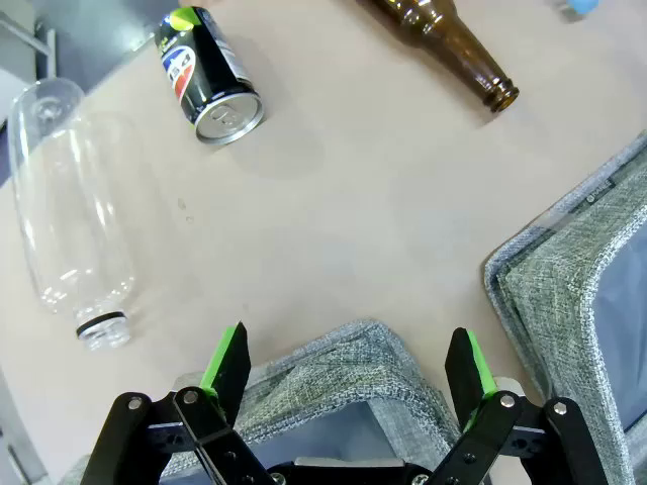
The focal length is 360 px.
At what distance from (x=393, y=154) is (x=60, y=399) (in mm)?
291

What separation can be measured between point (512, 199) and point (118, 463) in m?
0.21

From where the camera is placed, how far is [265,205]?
20.1cm

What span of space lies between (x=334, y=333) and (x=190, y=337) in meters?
0.09

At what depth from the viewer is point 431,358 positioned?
184 mm

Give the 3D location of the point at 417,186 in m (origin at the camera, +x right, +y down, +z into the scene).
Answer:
(0.047, -0.041, 0.192)

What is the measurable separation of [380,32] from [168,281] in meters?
0.21

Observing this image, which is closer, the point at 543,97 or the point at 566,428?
the point at 566,428

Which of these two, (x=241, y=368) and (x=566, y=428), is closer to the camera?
(x=566, y=428)

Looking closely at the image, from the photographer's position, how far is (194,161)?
209 millimetres

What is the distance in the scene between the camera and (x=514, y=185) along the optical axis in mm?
185

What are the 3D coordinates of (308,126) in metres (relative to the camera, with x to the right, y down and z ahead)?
(-0.013, -0.078, 0.202)

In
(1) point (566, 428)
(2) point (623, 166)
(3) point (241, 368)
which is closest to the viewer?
(1) point (566, 428)

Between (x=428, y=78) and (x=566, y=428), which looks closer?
(x=566, y=428)

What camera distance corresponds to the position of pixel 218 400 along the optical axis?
105 mm

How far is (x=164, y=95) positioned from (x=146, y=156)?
0.158 ft

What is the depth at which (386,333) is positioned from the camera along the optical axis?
0.603 ft

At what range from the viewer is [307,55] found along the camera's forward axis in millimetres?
207

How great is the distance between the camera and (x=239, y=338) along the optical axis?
5.32 inches

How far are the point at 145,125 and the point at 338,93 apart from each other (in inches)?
5.18

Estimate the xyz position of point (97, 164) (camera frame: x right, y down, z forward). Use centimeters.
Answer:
(-16.3, -6.8, 21.3)

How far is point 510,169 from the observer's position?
186 millimetres

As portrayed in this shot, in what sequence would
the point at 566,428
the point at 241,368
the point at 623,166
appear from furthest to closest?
1. the point at 623,166
2. the point at 241,368
3. the point at 566,428
